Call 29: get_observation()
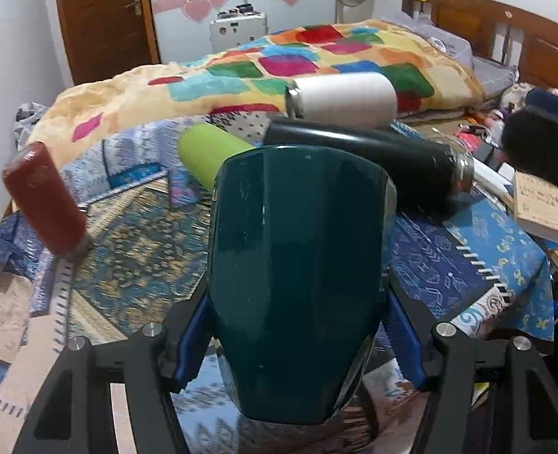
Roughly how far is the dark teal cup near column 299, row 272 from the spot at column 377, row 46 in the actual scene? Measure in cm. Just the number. 101.5
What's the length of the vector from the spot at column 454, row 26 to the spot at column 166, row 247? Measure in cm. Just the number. 158.9
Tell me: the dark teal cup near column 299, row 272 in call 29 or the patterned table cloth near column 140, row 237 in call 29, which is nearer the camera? dark teal cup
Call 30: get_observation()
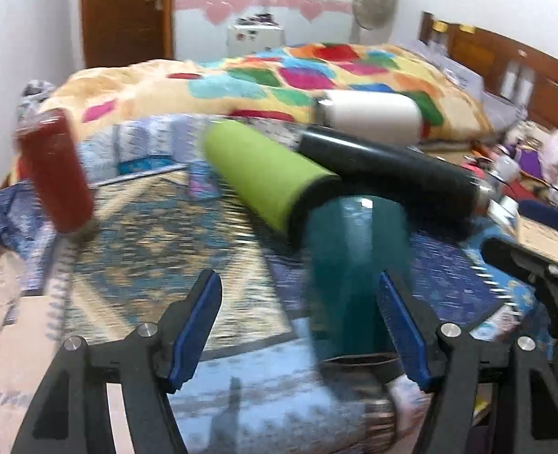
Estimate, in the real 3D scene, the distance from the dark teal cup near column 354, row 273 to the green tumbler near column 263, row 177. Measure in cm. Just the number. 11.8
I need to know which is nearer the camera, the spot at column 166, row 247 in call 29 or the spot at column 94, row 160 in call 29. spot at column 166, row 247 in call 29
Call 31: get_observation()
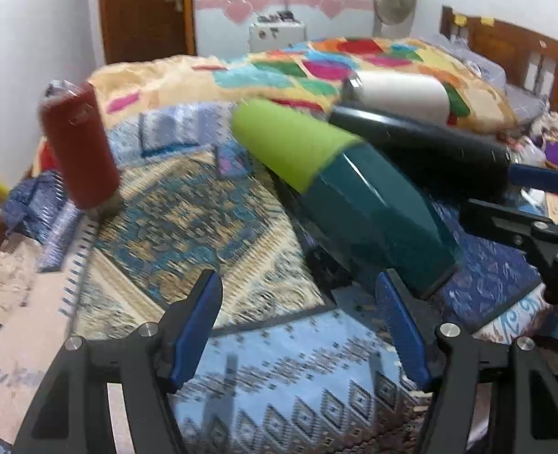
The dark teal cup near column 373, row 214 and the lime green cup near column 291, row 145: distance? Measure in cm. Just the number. 10.6
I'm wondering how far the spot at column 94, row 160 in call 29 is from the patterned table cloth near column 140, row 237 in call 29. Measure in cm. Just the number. 31.7
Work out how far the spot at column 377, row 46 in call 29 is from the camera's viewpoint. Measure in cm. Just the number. 78.9
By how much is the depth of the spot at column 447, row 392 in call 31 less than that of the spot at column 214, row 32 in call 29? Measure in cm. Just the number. 134.1
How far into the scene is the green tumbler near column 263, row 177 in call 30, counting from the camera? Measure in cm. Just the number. 22.1
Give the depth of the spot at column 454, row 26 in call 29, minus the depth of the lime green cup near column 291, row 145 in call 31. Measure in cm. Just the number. 72.4
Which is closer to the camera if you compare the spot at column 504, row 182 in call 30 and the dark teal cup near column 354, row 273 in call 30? dark teal cup near column 354, row 273 in call 30
